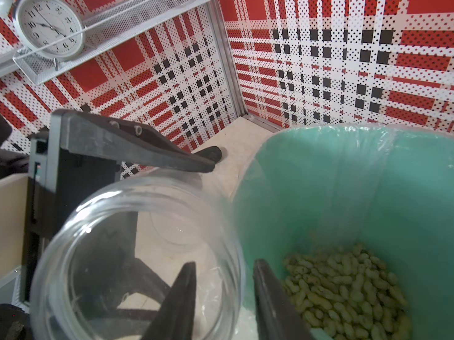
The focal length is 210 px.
If a curtain were drawn across the photo starting from the left edge, would the moldy peanuts at column 348, row 299 be hidden before the centre is?
[A] yes
[B] no
Answer: B
To keep the moldy peanuts at column 348, row 299 in the shot while discarding one half, right or left, which half goes?
[A] left
[B] right
Answer: A
